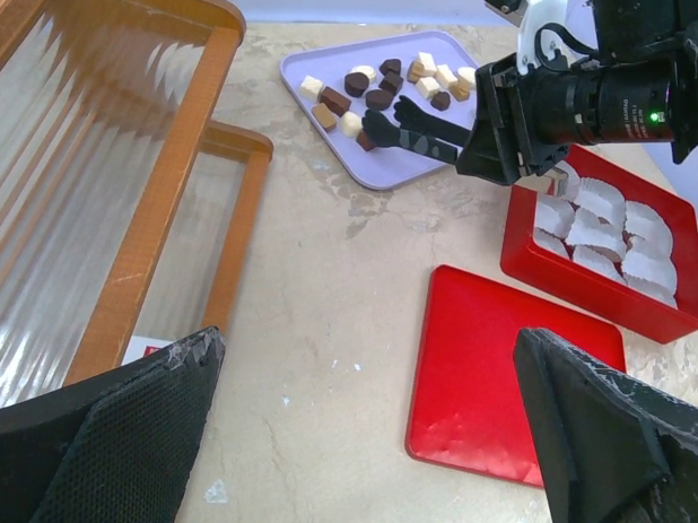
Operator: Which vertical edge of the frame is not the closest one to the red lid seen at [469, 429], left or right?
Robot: left
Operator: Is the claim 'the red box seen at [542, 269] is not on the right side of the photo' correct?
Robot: no
